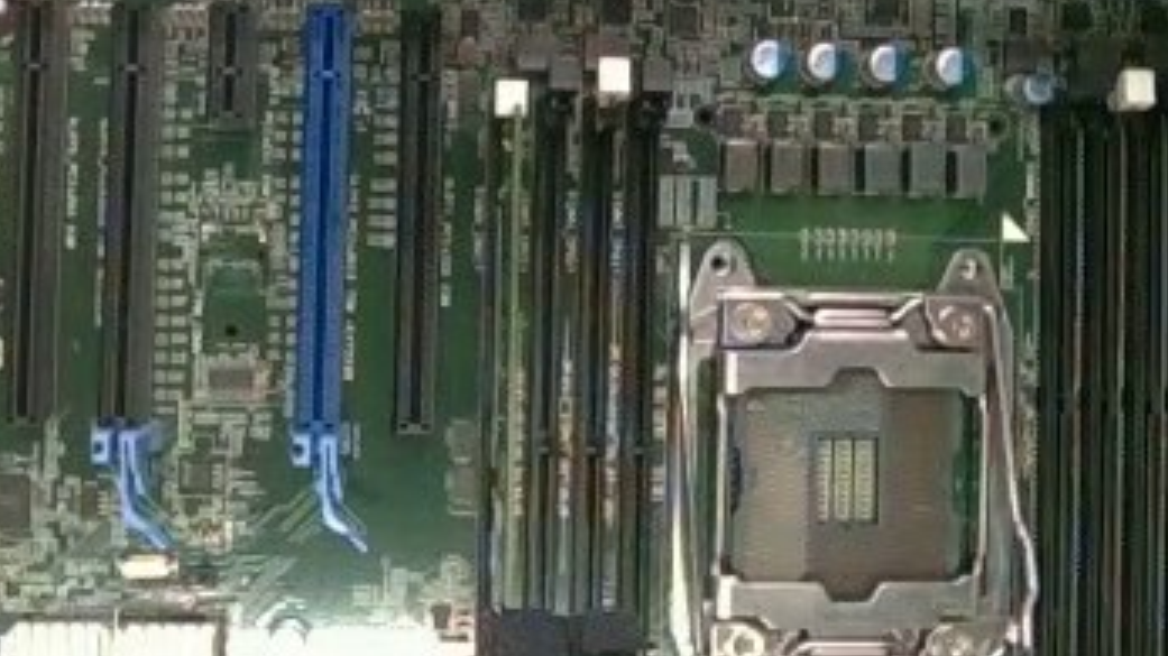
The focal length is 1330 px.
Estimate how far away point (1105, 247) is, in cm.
29.8
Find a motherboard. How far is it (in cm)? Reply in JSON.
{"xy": [348, 237], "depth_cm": 29.2}
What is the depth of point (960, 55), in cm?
29.3
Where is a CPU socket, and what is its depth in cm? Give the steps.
Position in the image: (843, 455)
Opposite edges: (667, 479), (1017, 470)
Apparent span = √((1017 − 667)² + (479 − 470)²) = 350 px
Real span ≈ 7.9 cm
Distance = focal length × real span ÷ apparent span = 1330 × 7.9 ÷ 350 = 30.0 cm
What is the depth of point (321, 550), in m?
0.288
